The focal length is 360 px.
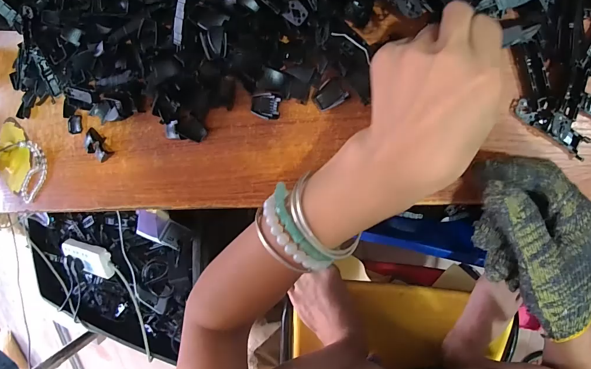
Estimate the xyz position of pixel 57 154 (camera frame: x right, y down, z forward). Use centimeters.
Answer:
(-26.2, -3.8, 33.4)

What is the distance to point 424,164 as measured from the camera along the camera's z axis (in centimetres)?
17.9

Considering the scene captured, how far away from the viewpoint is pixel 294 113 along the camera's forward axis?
0.261 metres

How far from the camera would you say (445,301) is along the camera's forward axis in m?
0.460

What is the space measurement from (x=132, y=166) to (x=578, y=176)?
14.70 inches

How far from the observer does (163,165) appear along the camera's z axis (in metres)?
0.299

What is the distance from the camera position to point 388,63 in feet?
0.566

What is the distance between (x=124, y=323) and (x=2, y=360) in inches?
14.44

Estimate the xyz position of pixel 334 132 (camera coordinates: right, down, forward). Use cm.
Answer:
(2.7, -3.7, 25.7)

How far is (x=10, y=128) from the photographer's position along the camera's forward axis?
1.140 ft

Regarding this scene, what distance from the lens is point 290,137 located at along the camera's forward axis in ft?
0.873

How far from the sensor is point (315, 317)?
478 mm

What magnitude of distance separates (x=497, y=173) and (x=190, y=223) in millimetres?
535

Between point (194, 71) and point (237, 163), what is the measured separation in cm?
8.1

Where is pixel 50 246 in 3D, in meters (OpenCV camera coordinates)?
(-0.702, 0.162, 0.843)

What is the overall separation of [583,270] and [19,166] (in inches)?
22.13

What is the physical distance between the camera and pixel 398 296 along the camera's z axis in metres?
0.475
